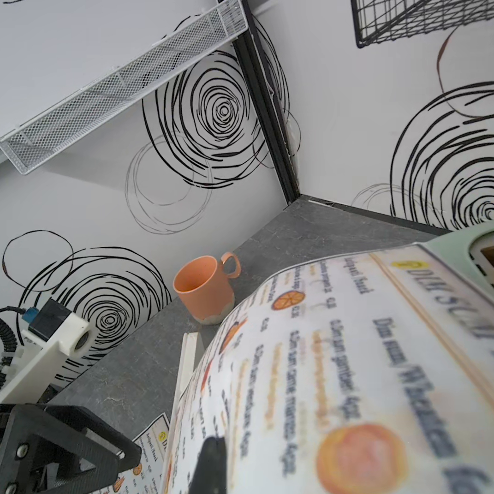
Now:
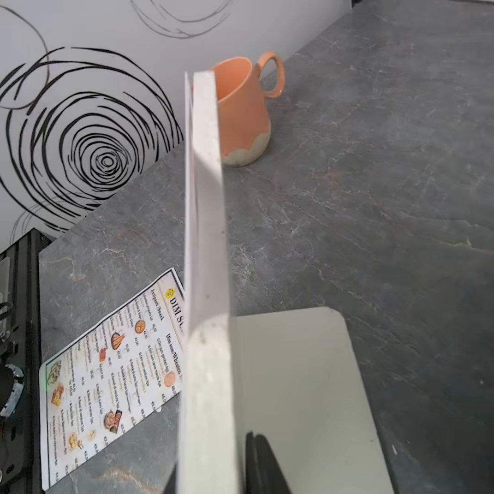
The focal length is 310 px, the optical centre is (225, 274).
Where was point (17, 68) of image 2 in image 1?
[49, 265]
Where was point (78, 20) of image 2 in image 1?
[97, 232]
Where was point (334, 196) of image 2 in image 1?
hidden
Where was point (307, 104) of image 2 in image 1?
[259, 278]
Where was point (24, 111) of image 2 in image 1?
[50, 292]
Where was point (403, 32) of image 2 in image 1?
[317, 229]
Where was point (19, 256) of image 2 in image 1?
hidden
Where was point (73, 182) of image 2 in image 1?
hidden
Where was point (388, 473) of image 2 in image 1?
out of view
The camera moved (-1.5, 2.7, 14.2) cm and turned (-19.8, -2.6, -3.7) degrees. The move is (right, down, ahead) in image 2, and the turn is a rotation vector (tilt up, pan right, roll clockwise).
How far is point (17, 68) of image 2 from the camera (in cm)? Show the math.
Same point in image 1: (49, 265)
Lens distortion: small, but non-square pixels can throw off triangulation
Estimated depth ≈ 44.2 cm
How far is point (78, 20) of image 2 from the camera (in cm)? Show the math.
Same point in image 1: (97, 232)
Lens distortion: small, but non-square pixels can throw off triangulation
Estimated depth ≈ 43.8 cm
